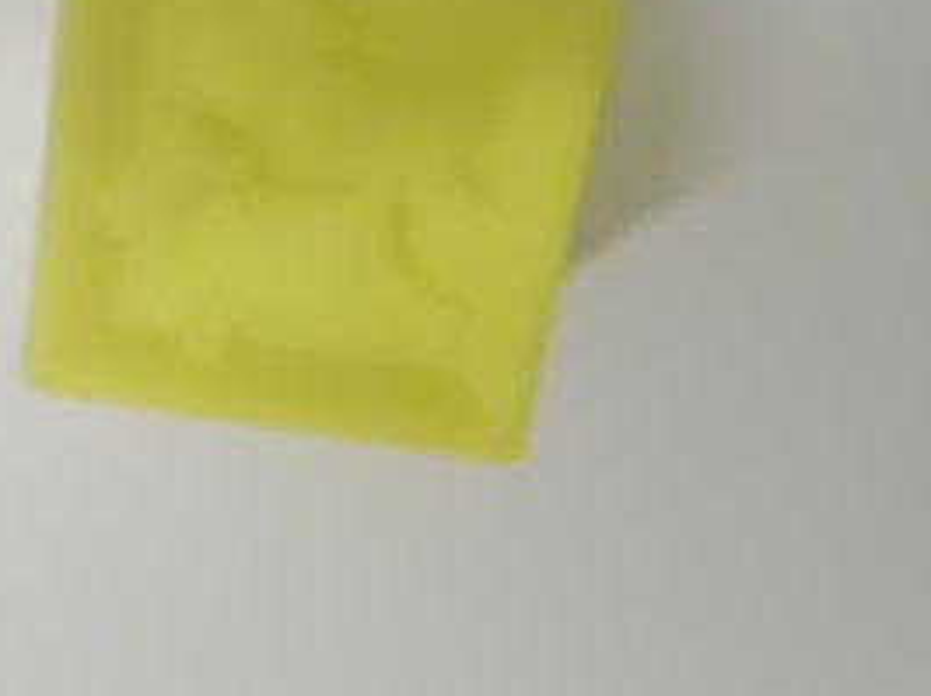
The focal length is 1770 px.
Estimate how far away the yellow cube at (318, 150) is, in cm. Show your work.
Actual size ≈ 5.3 cm
Opposite edges: (53, 108), (578, 193)
Size in the image = sqrt((578 - 53)^2 + (193 - 108)^2) = 532 px
Distance from the camera = focal length * actual size / size in the image = 1770 * 5.3 / 532 = 17.6 cm
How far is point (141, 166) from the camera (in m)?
0.177
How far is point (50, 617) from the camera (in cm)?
24.8
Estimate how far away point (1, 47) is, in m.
0.224
